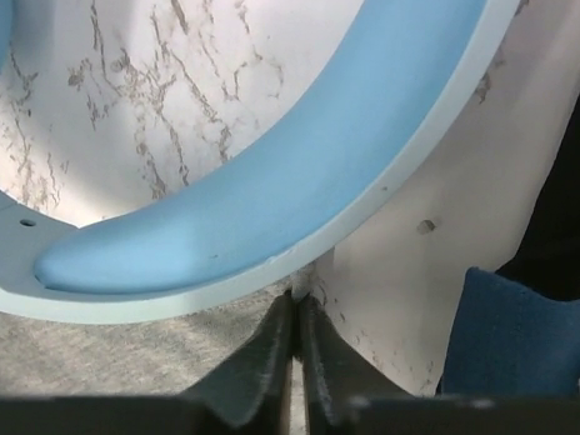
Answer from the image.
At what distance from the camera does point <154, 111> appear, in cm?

15.4 centimetres

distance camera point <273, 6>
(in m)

0.138 metres

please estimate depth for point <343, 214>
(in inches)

3.9 inches

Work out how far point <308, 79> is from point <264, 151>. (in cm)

3.9 centimetres

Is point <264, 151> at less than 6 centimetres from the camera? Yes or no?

no

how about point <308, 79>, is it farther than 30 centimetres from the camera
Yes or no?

no

